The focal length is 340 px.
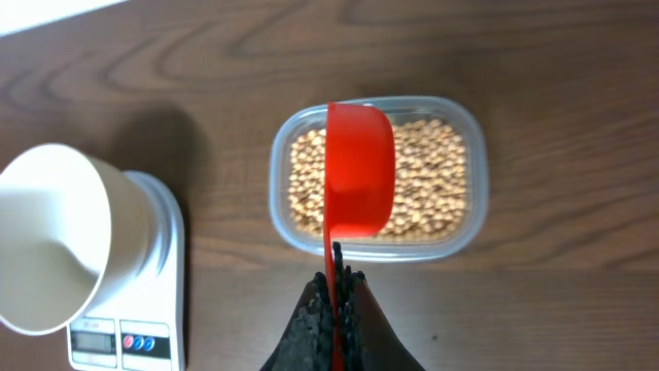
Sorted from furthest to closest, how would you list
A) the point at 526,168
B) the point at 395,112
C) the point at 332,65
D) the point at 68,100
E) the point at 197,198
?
the point at 68,100
the point at 197,198
the point at 332,65
the point at 526,168
the point at 395,112

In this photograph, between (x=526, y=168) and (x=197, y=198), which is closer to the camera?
(x=526, y=168)

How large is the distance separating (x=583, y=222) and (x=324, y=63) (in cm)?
27.2

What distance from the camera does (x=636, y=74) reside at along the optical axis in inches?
10.46

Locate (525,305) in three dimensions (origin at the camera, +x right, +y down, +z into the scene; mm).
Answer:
(162, 99, 269)

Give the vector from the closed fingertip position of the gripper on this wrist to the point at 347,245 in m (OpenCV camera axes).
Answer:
(0.016, 0.012, 0.159)

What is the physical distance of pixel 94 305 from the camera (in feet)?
0.923

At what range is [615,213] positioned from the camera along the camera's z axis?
25.8cm

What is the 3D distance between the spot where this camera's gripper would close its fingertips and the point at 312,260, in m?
0.235

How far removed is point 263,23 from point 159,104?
0.160 meters

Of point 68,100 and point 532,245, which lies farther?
point 68,100

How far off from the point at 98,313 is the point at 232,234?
7.13 inches

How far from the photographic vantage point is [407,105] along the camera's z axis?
0.814 feet

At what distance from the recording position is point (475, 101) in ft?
0.981

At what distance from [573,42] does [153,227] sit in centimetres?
42.2

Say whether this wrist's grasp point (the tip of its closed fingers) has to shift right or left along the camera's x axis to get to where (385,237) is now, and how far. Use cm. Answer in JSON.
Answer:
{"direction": "right", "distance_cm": 4.5}

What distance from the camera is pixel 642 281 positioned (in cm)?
24.9

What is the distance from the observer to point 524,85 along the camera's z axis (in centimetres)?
28.9

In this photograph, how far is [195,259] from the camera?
36.6cm

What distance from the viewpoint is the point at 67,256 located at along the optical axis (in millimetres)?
365

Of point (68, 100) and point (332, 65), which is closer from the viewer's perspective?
point (332, 65)

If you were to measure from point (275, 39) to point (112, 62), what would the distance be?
237 millimetres

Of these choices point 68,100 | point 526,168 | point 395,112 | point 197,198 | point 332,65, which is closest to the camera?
point 395,112

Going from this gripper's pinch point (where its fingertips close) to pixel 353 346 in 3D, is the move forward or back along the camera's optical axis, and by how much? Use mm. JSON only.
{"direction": "back", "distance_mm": 33}

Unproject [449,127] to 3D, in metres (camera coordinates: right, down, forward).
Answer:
(0.091, -0.042, 0.247)

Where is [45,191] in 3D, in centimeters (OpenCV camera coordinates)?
(-29.3, 0.8, 34.5)

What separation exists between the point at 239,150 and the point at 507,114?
0.867 feet
